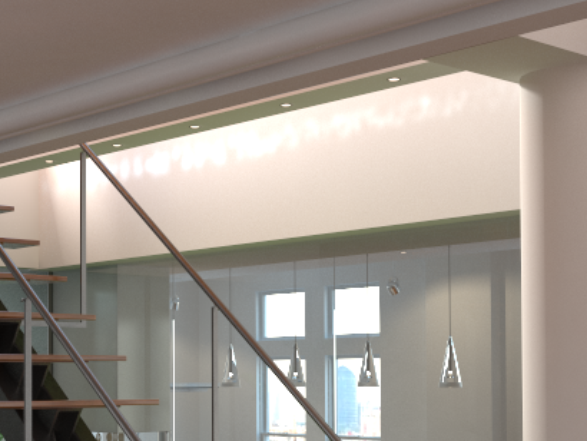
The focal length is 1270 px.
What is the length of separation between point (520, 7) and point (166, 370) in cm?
470

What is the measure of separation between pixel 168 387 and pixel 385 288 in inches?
64.2

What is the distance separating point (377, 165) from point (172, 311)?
67.5 inches

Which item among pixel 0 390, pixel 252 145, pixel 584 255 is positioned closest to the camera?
pixel 584 255

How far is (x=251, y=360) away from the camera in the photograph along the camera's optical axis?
6.45 m

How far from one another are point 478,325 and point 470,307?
0.09m

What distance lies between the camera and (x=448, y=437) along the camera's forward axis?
553 centimetres

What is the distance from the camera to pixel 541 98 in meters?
4.19

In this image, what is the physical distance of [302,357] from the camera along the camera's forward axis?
6.19 metres

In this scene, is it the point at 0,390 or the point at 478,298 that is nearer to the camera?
the point at 0,390

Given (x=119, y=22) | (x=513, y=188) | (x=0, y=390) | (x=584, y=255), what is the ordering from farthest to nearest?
(x=513, y=188), (x=0, y=390), (x=584, y=255), (x=119, y=22)

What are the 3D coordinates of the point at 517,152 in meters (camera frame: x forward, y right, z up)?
(5.24, 0.89, 0.26)

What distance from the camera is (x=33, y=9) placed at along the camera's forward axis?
103 inches

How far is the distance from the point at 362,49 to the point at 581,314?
162 cm

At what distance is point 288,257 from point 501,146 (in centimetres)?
142

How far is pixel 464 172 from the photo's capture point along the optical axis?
5.42 m

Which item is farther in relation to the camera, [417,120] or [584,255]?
[417,120]

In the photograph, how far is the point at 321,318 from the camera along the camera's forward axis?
6125 millimetres

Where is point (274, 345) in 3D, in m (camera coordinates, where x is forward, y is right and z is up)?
(6.34, -0.10, -0.63)

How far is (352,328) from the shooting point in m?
5.98

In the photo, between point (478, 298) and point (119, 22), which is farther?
point (478, 298)

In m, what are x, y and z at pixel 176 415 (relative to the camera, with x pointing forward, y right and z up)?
(6.82, -0.63, -1.06)

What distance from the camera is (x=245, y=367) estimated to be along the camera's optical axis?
647cm
